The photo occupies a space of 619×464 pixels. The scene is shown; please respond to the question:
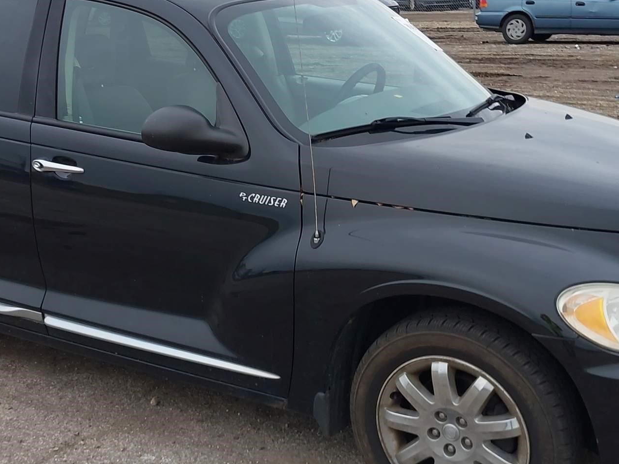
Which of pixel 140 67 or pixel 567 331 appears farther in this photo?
pixel 140 67

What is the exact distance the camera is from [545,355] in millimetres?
3291

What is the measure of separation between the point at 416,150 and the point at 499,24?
18.6 meters

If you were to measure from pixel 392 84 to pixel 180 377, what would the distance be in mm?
1484

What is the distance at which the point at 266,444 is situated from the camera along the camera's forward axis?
4.15m

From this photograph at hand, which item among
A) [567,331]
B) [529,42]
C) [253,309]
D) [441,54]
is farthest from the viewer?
[529,42]

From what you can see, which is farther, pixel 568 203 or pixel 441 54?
pixel 441 54

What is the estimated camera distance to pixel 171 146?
3690 millimetres

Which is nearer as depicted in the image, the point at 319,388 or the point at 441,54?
the point at 319,388

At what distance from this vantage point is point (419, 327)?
135 inches

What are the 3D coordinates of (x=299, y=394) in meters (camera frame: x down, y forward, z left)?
(0.60, 3.76, 0.04)

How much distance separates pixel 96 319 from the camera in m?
4.16

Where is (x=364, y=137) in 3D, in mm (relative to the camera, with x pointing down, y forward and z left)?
(-355, 3817, -203)

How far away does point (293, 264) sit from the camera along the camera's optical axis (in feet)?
11.9

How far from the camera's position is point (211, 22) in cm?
393

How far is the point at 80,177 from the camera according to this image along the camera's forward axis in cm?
406

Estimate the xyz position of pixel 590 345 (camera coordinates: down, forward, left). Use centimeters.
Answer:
(35, 315, -86)

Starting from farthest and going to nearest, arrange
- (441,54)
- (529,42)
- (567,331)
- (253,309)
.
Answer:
1. (529,42)
2. (441,54)
3. (253,309)
4. (567,331)

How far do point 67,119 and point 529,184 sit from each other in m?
1.90

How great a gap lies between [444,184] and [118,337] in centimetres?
149

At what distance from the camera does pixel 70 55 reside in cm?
422

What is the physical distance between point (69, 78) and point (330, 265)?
1.46 m

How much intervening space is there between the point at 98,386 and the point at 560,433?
7.51 ft
